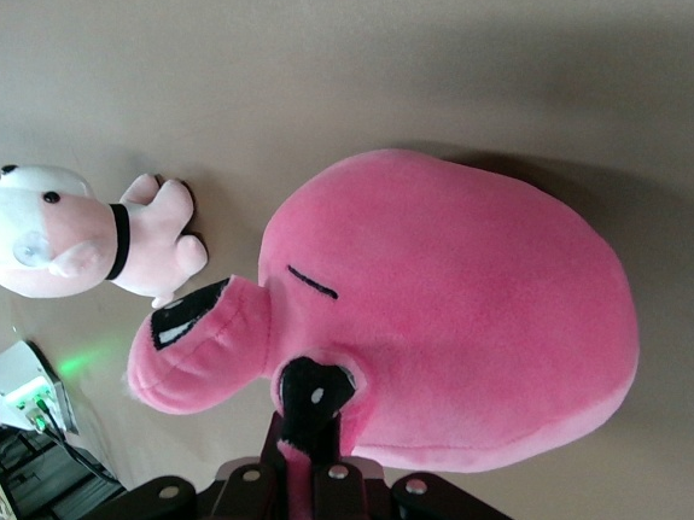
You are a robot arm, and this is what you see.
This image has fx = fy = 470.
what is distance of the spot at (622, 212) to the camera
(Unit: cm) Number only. 23.8
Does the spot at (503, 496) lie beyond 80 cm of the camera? Nope
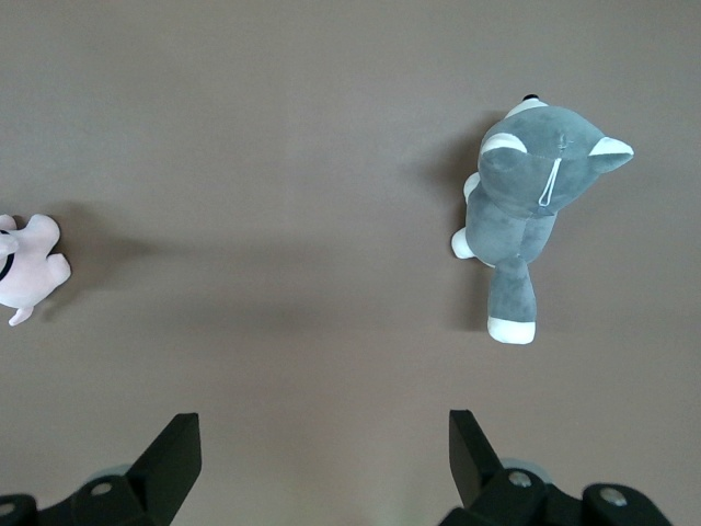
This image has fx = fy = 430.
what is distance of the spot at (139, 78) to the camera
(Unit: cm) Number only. 53.2
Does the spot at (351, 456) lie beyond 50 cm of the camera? Yep
